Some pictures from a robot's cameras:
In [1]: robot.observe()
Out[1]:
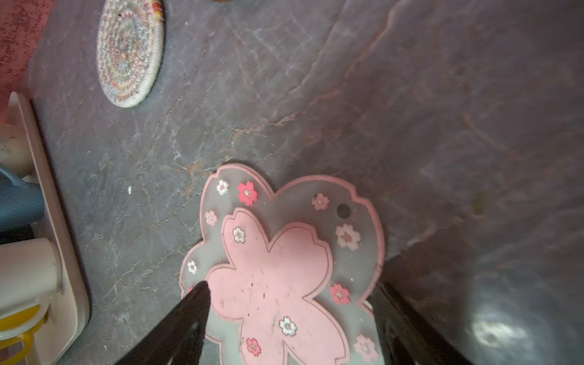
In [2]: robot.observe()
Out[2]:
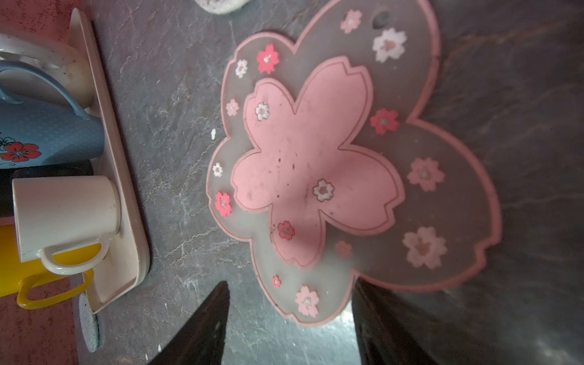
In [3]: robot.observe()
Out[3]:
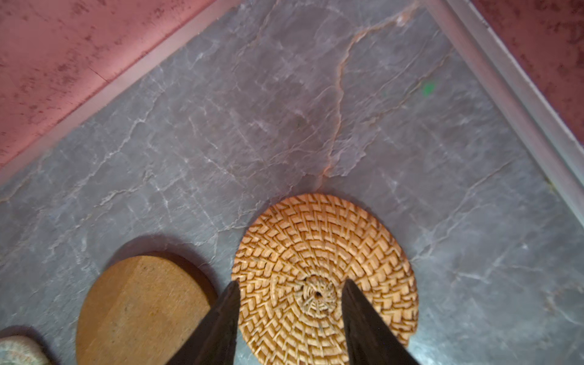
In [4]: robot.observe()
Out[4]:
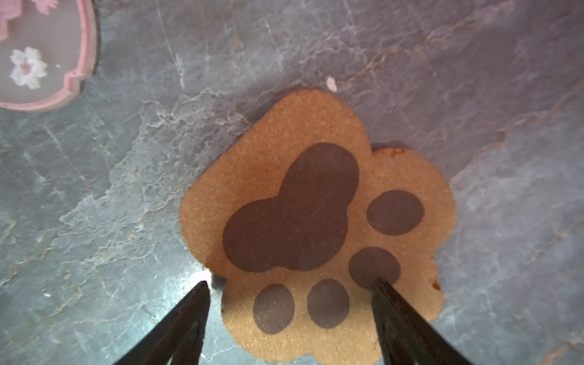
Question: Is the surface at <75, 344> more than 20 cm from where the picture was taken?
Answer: No

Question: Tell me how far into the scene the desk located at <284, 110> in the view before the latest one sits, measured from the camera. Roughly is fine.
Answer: The distance from the camera to the desk located at <284, 110> in the view before the latest one is 14 cm.

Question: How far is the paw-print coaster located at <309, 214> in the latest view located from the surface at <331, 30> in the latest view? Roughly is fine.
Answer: The paw-print coaster located at <309, 214> in the latest view and the surface at <331, 30> in the latest view sit about 7 cm from each other.

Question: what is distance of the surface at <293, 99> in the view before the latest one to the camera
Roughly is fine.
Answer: The surface at <293, 99> in the view before the latest one lies at roughly 14 cm from the camera.

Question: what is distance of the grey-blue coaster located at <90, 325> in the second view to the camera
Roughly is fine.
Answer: The camera sees the grey-blue coaster located at <90, 325> in the second view at a depth of 39 cm.

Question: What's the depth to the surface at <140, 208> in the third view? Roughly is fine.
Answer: The picture puts the surface at <140, 208> in the third view at a depth of 15 cm.

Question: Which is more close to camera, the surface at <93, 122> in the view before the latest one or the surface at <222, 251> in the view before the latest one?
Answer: Of the surface at <93, 122> in the view before the latest one and the surface at <222, 251> in the view before the latest one, the shallower in depth is the surface at <222, 251> in the view before the latest one.

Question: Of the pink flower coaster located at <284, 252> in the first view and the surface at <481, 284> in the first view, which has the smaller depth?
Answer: Of the pink flower coaster located at <284, 252> in the first view and the surface at <481, 284> in the first view, the shallower in depth is the surface at <481, 284> in the first view.

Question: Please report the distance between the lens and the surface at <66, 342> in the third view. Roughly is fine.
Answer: The camera depth at the surface at <66, 342> in the third view is 16 cm.

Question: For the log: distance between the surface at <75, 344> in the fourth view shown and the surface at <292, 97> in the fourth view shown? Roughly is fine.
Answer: From the surface at <75, 344> in the fourth view shown to the surface at <292, 97> in the fourth view shown it is 16 cm.

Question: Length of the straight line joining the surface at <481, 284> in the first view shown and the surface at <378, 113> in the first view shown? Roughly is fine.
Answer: The real-world distance between the surface at <481, 284> in the first view shown and the surface at <378, 113> in the first view shown is approximately 8 cm.

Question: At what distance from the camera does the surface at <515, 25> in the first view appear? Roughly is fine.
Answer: The surface at <515, 25> in the first view appears at a camera distance of 7 cm.

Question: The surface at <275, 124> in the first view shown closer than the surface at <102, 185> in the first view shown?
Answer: Yes

